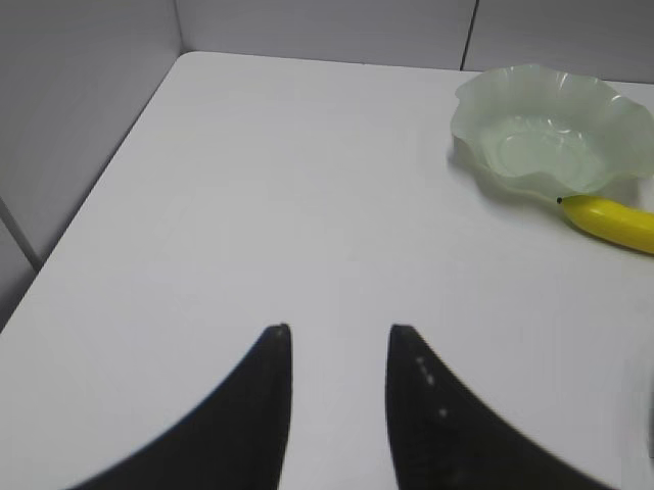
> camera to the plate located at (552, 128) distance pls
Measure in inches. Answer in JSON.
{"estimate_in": 23.5}
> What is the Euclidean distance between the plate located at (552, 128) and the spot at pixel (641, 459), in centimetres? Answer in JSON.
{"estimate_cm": 37.7}
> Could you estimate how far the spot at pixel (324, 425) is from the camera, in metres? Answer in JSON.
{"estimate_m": 0.356}
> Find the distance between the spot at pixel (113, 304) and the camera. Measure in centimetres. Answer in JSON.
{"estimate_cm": 42.3}
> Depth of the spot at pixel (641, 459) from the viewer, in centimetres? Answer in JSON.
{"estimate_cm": 34.5}
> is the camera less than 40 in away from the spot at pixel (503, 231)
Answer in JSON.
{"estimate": true}
